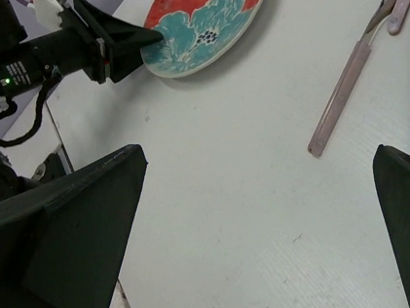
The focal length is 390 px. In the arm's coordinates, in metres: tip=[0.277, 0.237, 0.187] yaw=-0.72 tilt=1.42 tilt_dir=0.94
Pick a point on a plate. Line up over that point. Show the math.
Plate: pixel (206, 8)
Going straight down, the gripper lands at: (391, 236)
Gap right in the image: about -0.192 m
Gap up in the image: about 0.319 m
Image right, in the arm's axes = (cos(yaw), sin(yaw)) = (cos(-0.72), sin(-0.72)) = (0.752, -0.659)
Image up, in the arm's axes = (-sin(yaw), cos(yaw)) = (0.659, 0.752)
Move = gap right * image right + gap up * image up = -0.192 * (0.752, -0.659) + 0.319 * (0.659, 0.752) = (0.066, 0.366) m
Goal = tip + move = (0.277, 0.237) + (0.066, 0.366) = (0.343, 0.603) m
Length of the move = sqrt(0.066^2 + 0.366^2) = 0.372 m
Lined up already (within 0.02 m)? 0.372 >= 0.02, so no
